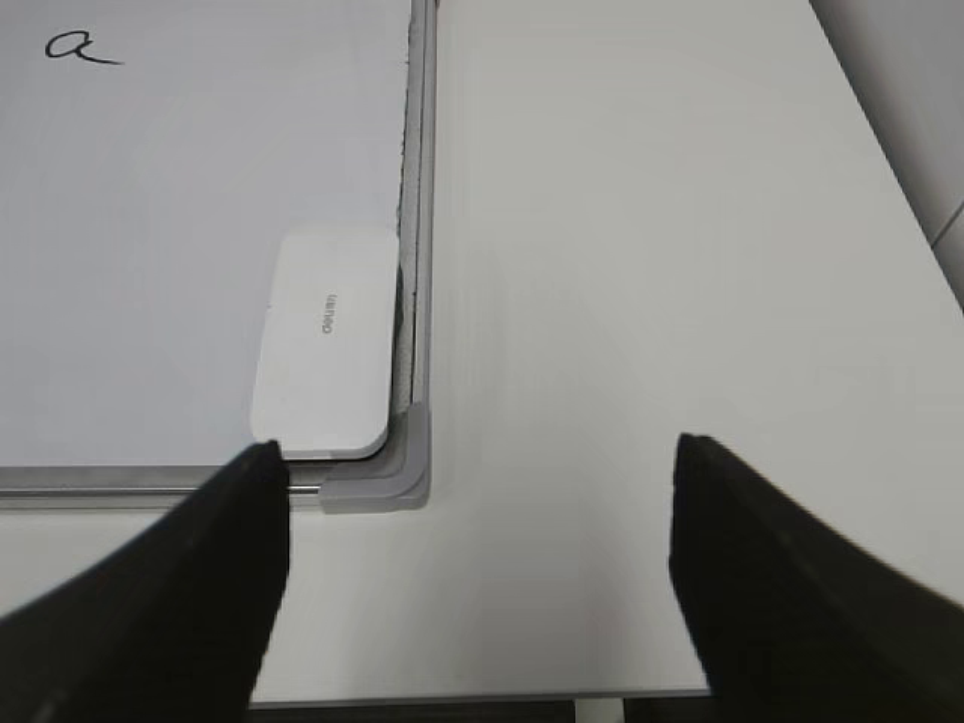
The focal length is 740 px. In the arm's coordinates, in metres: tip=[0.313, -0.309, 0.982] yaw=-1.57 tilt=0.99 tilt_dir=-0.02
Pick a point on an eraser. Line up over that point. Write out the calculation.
Eraser: pixel (326, 341)
Where the gripper would land: (451, 673)
Offset right in the image ≈ -0.060 m
Offset up in the image ≈ 0.138 m
Image right, in the arm's axes = (cos(yaw), sin(yaw)) = (cos(-1.57), sin(-1.57)) = (0.001, -1.000)
Image up, in the arm's axes = (-sin(yaw), cos(yaw)) = (1.000, 0.001)
Move = offset right * image right + offset up * image up = -0.060 * (0.001, -1.000) + 0.138 * (1.000, 0.001) = (0.138, 0.060) m
Target = tip + move = (0.313, -0.309) + (0.138, 0.060) = (0.451, -0.249) m
Length of the move = sqrt(0.138^2 + 0.060^2) = 0.150 m
Lined up to begin with (within 0.02 m)? 0.150 >= 0.02, so no
